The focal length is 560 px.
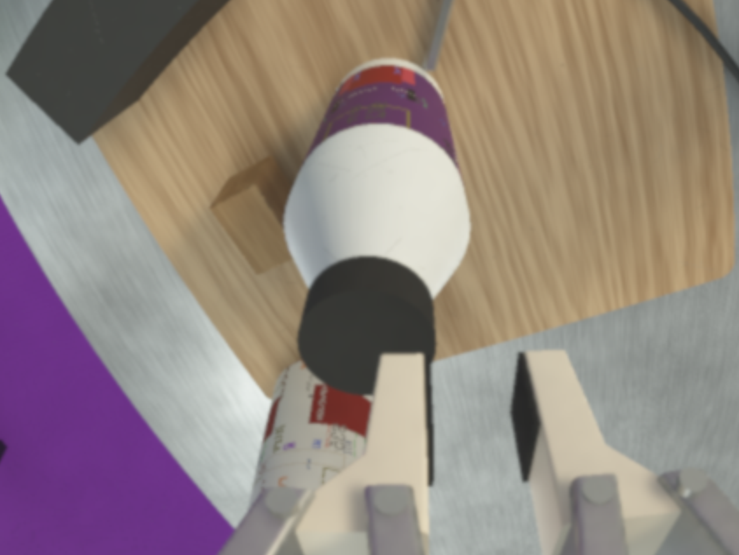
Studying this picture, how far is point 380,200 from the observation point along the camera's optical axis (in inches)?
5.28

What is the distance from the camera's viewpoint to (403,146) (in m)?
0.146

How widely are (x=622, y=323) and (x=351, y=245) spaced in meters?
0.254

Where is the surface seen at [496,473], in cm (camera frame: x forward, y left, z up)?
(40.9, -9.9, -15.4)

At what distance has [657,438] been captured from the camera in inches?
15.01

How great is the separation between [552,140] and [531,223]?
4.7 centimetres

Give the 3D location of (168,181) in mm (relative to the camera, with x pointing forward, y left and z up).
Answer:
(281, 107, 52)

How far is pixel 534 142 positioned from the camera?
0.851 ft

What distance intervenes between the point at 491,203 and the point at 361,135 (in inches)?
5.65

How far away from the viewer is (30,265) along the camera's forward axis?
55.76 inches

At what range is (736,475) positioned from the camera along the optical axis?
411mm

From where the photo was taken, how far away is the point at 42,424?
182.5 centimetres

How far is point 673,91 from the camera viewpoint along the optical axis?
237 millimetres

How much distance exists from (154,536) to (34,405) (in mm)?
890
